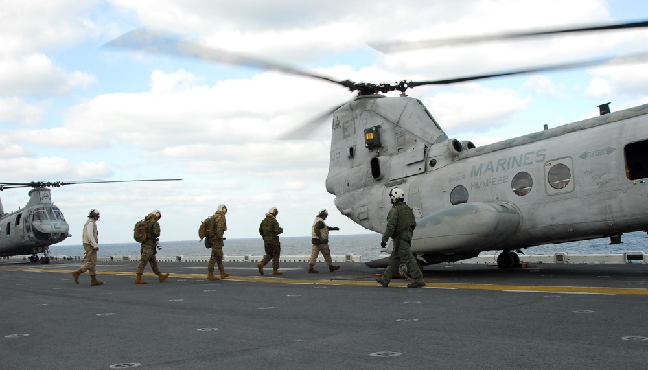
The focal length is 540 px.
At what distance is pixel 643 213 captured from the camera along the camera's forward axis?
10539 mm

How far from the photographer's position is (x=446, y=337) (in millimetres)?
5348

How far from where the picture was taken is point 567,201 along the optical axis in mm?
11570

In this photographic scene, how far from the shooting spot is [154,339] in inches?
235

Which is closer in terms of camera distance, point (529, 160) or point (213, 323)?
point (213, 323)

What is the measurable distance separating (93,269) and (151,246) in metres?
1.56

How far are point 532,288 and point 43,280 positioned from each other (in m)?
14.2

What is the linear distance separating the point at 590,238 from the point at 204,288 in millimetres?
8662

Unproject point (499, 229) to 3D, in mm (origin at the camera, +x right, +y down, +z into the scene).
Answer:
(3885, 991, 12008)

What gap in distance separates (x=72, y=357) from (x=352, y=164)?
12.7 m

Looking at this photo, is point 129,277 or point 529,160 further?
point 129,277

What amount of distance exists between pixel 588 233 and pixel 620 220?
78 cm

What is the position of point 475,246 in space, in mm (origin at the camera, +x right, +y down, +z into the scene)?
(3460, 1408, 12391)

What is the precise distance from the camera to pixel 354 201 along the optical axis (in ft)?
54.1

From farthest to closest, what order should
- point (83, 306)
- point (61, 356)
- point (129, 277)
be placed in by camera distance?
point (129, 277) > point (83, 306) > point (61, 356)

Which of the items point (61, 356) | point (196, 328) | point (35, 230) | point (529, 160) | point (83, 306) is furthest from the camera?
point (35, 230)

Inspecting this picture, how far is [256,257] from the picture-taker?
1074 inches

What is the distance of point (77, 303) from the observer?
32.4 feet

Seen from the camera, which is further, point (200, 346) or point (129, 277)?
point (129, 277)

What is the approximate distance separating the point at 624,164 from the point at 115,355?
10.0 m

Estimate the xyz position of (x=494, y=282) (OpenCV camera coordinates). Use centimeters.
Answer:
(349, 200, 1112)

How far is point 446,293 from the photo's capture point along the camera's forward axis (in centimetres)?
915

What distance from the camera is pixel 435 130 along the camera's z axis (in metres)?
15.1
